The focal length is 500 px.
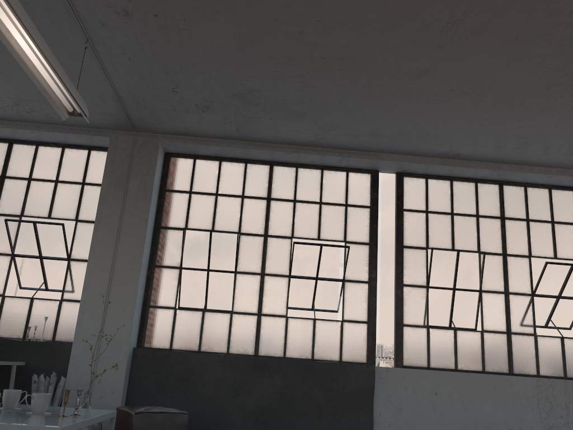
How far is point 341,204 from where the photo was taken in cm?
586

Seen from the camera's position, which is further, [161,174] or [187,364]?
[161,174]

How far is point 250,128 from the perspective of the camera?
211 inches

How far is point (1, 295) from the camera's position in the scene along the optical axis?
536cm

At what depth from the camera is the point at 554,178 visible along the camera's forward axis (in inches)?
231

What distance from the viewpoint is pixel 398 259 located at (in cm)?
569

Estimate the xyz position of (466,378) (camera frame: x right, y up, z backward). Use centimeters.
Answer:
(192, -159, -527)

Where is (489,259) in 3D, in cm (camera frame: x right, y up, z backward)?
(237, -36, -579)

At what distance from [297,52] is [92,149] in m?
3.06

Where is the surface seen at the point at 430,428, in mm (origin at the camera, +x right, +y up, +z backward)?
(1484, -2051, -5110)

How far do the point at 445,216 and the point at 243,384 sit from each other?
3.02m

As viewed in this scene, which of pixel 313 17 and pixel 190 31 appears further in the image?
pixel 190 31

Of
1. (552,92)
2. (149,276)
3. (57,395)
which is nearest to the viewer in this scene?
(552,92)

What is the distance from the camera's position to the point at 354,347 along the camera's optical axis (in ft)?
17.8

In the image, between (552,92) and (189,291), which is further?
(189,291)

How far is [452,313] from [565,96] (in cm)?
256

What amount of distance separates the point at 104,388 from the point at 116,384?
0.12 meters

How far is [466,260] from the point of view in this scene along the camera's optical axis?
565 cm

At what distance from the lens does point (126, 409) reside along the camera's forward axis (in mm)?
3974

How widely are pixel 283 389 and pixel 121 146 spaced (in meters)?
3.19

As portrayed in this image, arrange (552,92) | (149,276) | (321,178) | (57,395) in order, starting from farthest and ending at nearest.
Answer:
(321,178) > (149,276) > (57,395) > (552,92)

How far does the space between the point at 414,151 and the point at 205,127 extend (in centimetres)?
236

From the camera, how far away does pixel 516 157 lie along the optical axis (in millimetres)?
5601
